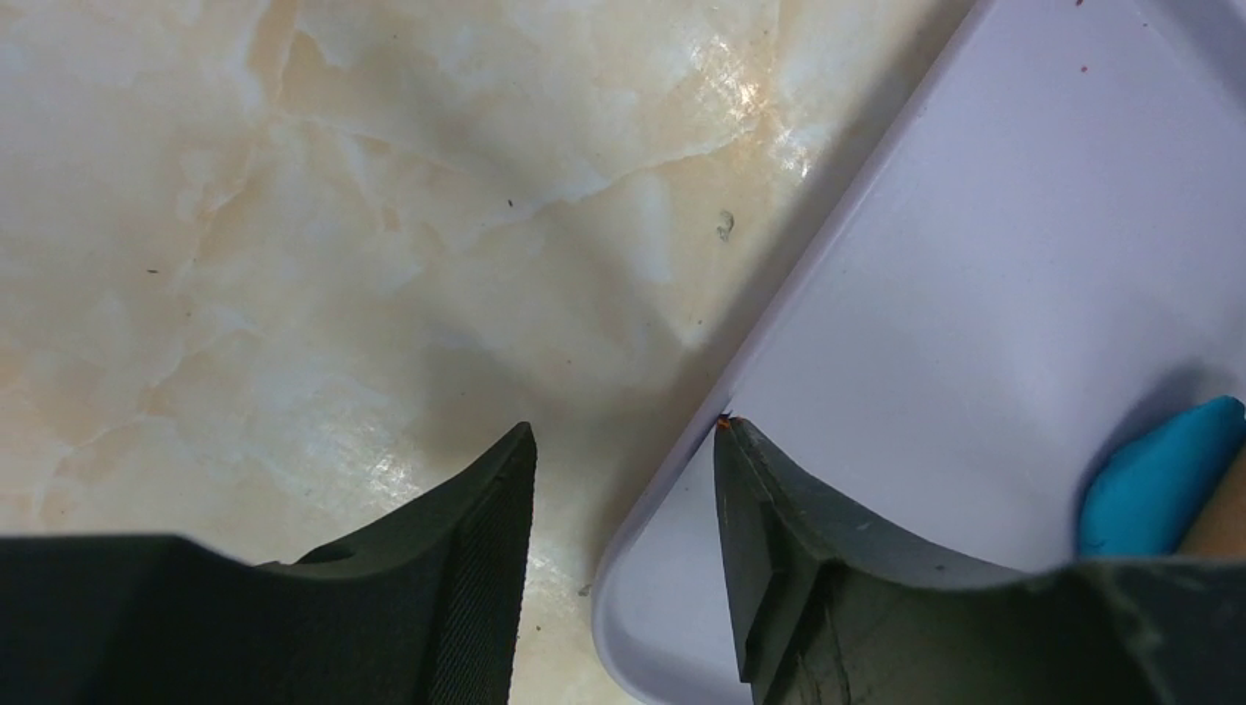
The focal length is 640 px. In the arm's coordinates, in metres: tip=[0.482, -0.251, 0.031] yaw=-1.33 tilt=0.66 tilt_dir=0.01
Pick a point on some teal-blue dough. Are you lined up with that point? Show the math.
Teal-blue dough: pixel (1148, 492)
Going straight down, the gripper lands at: (627, 423)
Gap right in the picture ≈ 0.152 m
Gap up in the picture ≈ -0.027 m
Picture right, in the arm's axes = (cos(yaw), sin(yaw)) = (cos(-1.33), sin(-1.33)) = (0.238, -0.971)
Picture up, in the arm's axes = (-sin(yaw), cos(yaw)) = (0.971, 0.238)
Move = gap right × picture right + gap up × picture up = 0.152 × (0.238, -0.971) + (-0.027) × (0.971, 0.238) = (0.010, -0.154) m
New position = tip + move = (0.482, -0.251) + (0.010, -0.154) = (0.492, -0.405) m
Distance to move = √(0.010² + (-0.154)²) = 0.154 m
Lined up (within 0.02 m)? 0.154 ≥ 0.02, so no
